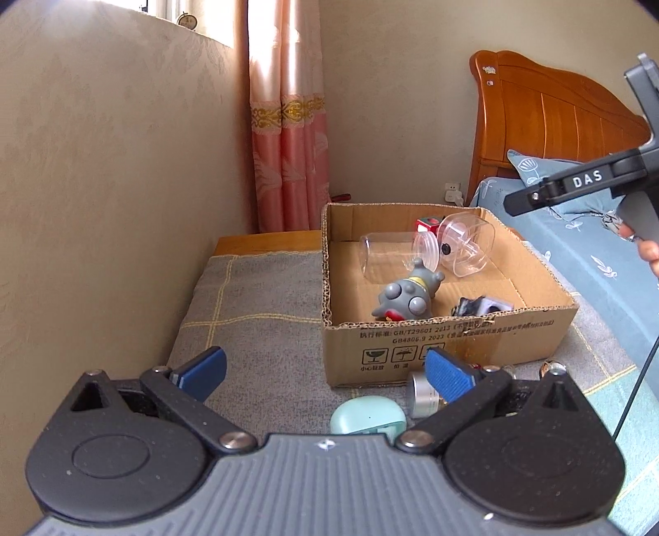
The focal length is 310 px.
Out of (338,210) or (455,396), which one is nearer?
(455,396)

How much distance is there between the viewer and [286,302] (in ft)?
1.156

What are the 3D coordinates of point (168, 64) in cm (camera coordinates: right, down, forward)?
(-19.7, -26.4, 27.7)

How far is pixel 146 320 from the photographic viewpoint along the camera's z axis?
0.887ft

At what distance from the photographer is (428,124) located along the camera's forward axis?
1.252 metres

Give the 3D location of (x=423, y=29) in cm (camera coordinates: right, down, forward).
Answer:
(43.8, -111.2, 99.2)

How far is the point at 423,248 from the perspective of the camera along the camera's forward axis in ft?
1.178

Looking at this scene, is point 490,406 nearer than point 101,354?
Yes

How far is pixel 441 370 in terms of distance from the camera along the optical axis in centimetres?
11.7

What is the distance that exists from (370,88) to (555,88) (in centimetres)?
97.8

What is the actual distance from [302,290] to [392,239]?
124 millimetres

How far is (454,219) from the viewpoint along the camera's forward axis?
1.173 ft

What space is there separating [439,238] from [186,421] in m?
0.363

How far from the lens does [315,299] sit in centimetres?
35.8

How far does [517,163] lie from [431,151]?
42.4 centimetres

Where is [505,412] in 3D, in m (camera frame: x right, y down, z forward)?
(0.060, 0.045, 0.082)

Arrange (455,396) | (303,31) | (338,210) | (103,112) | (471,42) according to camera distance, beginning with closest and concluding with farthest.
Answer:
(455,396), (103,112), (338,210), (303,31), (471,42)

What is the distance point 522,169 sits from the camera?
42.33 inches

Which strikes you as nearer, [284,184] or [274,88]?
[274,88]

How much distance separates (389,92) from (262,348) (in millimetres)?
1296

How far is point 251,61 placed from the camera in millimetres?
563

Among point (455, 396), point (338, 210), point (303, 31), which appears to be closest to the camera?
point (455, 396)

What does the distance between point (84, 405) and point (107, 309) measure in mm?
179
